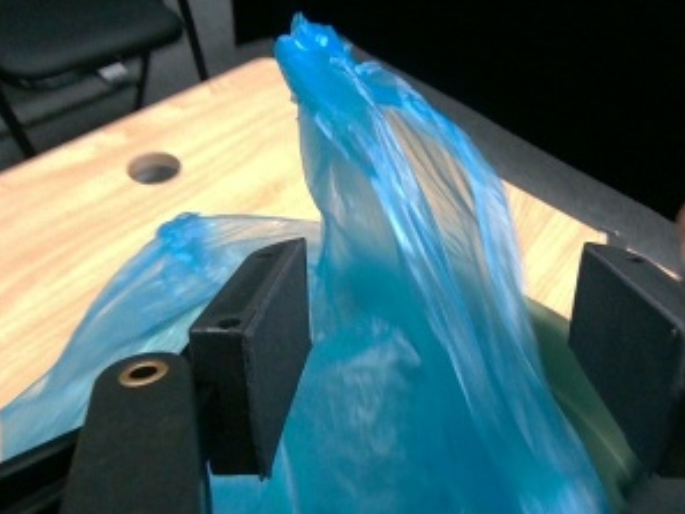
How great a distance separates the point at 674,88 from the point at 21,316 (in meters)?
1.16

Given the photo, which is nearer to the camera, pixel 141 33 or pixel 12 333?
pixel 12 333

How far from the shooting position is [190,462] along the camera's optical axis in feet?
0.18

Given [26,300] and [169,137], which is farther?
[169,137]

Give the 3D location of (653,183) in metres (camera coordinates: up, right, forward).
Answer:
(0.180, 0.755, 1.140)

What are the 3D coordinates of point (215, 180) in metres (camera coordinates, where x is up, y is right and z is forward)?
(0.076, -0.125, 0.518)

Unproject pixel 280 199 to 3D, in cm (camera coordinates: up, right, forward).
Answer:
(5.7, -6.0, 50.8)

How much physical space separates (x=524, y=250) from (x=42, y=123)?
4.687ft

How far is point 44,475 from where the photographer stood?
0.211 feet

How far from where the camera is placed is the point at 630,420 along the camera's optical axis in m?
0.08

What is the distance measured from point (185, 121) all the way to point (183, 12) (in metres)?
0.69

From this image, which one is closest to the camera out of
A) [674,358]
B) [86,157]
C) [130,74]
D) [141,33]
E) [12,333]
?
[674,358]

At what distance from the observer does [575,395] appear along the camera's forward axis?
0.19m

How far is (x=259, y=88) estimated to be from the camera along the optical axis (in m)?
0.63

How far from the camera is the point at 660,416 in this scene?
0.239 feet

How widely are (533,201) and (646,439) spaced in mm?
499

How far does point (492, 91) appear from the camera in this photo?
4.150 feet

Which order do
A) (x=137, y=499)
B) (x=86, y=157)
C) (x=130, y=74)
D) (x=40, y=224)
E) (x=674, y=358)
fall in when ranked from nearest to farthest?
1. (x=137, y=499)
2. (x=674, y=358)
3. (x=40, y=224)
4. (x=86, y=157)
5. (x=130, y=74)

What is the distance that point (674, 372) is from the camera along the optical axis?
0.228 feet

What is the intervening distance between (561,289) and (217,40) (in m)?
1.70

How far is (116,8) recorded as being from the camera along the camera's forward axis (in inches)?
42.29

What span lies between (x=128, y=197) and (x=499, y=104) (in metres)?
1.05
